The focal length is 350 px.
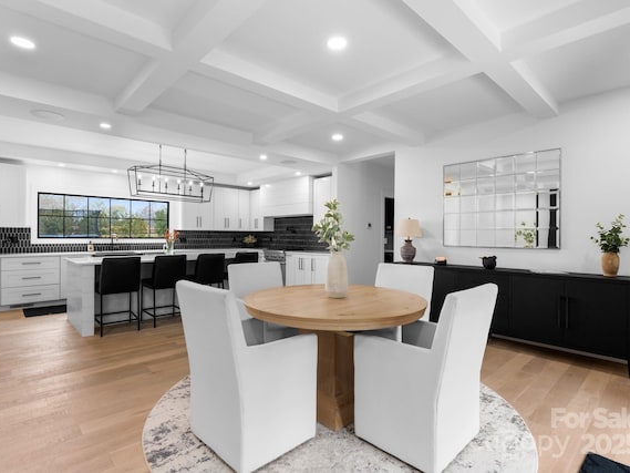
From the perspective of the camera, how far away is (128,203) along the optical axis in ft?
22.6

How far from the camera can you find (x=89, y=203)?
21.1 ft

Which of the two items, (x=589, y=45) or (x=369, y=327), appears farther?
(x=589, y=45)

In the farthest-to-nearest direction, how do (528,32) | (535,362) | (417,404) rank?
1. (535,362)
2. (528,32)
3. (417,404)

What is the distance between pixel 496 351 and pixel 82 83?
15.2ft

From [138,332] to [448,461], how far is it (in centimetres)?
360

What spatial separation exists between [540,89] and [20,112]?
4.82 m

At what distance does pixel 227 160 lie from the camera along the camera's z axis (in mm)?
6299

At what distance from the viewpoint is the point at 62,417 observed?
7.23 ft

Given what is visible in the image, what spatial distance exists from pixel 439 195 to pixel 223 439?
387 cm

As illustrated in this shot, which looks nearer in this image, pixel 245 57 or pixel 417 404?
pixel 417 404

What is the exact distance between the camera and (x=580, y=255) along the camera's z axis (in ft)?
11.5

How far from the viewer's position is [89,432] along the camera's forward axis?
6.66 feet

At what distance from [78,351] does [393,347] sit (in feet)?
10.7

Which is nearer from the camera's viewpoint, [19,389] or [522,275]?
[19,389]

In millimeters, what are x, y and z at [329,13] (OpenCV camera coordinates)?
(88, -1369, 2183)

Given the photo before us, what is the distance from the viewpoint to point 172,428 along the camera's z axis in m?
2.09

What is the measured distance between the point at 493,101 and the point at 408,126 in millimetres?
1031

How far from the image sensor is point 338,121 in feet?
12.5

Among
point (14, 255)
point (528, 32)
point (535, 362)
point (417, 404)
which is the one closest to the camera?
point (417, 404)

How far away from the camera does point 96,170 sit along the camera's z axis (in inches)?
246

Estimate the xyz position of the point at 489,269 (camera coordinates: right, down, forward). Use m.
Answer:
(1.87, 0.36, 3.81)

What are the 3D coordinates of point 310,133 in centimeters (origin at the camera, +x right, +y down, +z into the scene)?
(-6, -135, 464)
